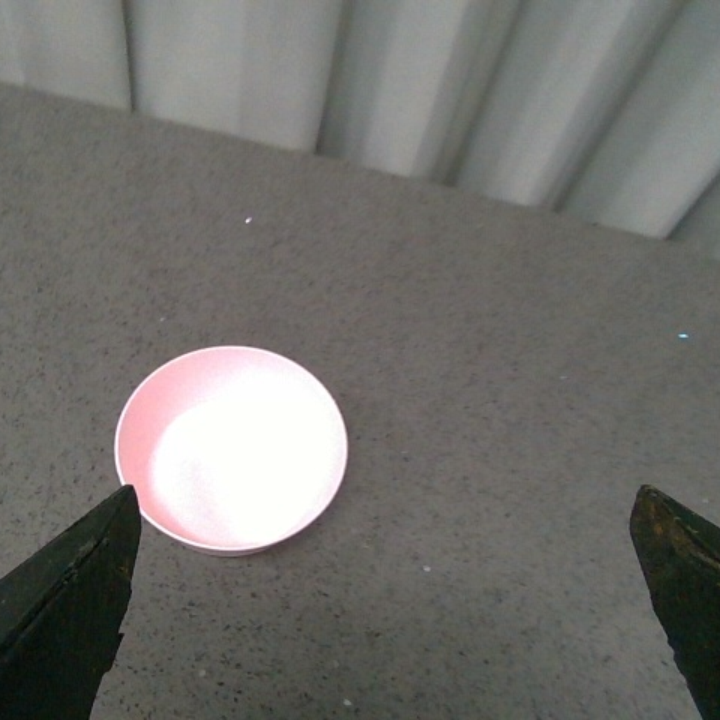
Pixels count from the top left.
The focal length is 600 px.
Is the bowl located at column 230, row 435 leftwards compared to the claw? yes
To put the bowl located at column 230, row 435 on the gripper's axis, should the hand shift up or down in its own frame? Move the gripper down.
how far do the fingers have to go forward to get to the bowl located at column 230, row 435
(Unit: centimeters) Something like 22.0cm.
